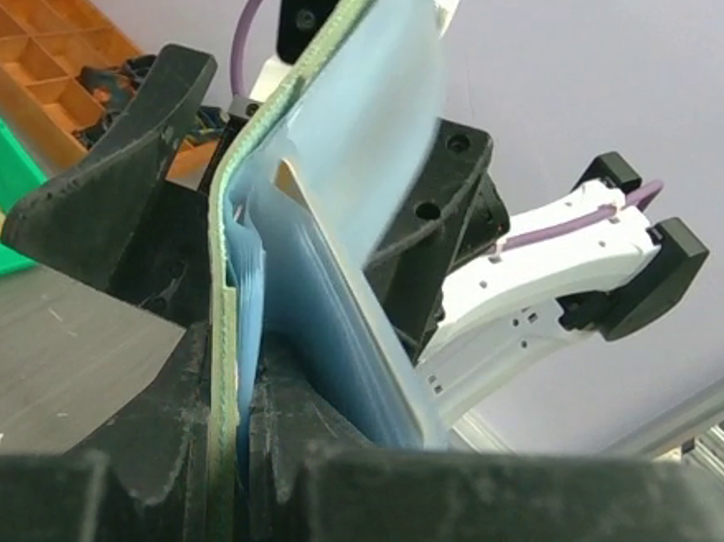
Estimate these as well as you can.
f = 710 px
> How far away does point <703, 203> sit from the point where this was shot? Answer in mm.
837 mm
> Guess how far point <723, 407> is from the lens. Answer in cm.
88.6 cm
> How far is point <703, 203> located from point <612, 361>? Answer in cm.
21.8 cm
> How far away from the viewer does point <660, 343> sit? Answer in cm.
90.7 cm
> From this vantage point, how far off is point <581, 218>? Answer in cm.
47.7 cm
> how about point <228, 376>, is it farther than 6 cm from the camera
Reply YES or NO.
YES
